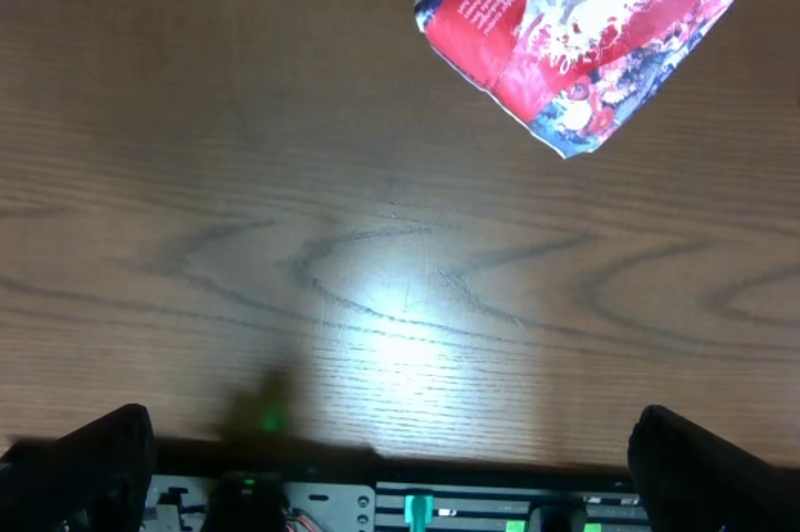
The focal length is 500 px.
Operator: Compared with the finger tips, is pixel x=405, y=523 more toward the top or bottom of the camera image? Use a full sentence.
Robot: Pixel x=405, y=523 is nearer the bottom of the camera image than the finger tips.
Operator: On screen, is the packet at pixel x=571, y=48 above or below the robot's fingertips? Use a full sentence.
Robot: The packet at pixel x=571, y=48 appears above the robot's fingertips in the picture.
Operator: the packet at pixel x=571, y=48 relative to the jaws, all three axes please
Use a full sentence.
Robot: From the current fingertip position, the packet at pixel x=571, y=48 is reached by moving 3.6 inches right, 2.3 inches up and 7.8 inches forward.
